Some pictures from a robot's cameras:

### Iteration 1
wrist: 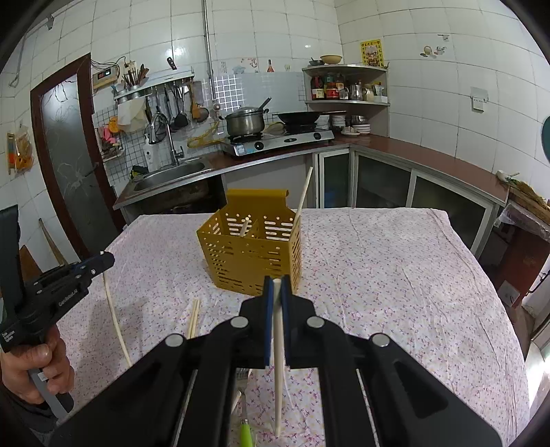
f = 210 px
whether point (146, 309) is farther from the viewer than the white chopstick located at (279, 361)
yes
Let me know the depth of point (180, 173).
about 117.5 cm
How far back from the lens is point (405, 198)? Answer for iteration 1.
about 111.9 cm
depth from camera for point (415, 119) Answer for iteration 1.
about 126.7 cm

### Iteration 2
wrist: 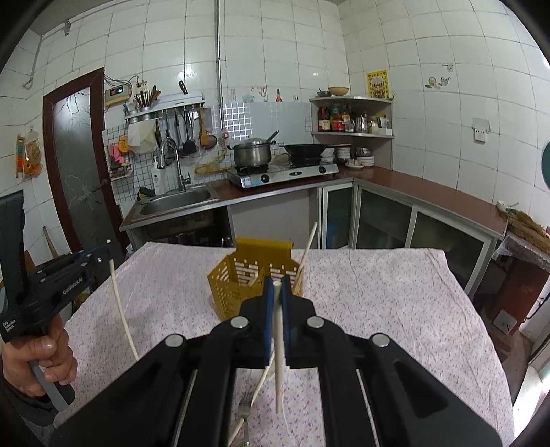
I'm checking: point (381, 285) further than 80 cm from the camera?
no
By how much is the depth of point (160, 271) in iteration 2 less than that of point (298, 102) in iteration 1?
108.9 cm

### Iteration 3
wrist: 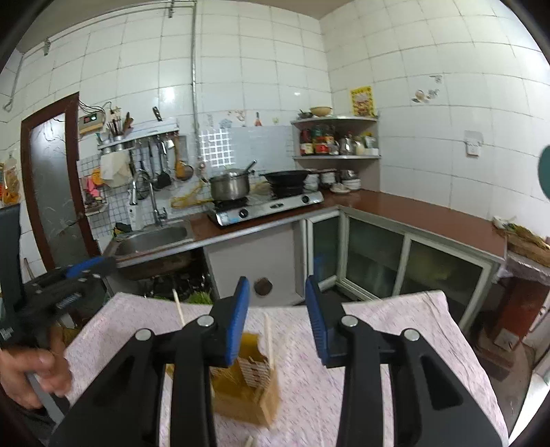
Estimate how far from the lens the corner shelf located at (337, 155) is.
about 157.1 cm
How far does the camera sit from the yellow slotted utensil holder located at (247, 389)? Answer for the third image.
about 30.0 cm
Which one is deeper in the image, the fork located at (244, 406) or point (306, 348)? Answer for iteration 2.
the fork located at (244, 406)
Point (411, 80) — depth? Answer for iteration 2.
about 114.8 cm
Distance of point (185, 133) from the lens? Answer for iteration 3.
about 130.3 cm
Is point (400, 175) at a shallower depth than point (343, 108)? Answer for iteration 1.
yes
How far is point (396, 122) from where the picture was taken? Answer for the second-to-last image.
about 146.0 cm
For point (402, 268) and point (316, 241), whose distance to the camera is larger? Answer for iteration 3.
point (316, 241)
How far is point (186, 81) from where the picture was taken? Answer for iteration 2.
about 120.7 cm
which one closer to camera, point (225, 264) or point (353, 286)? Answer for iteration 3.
point (225, 264)
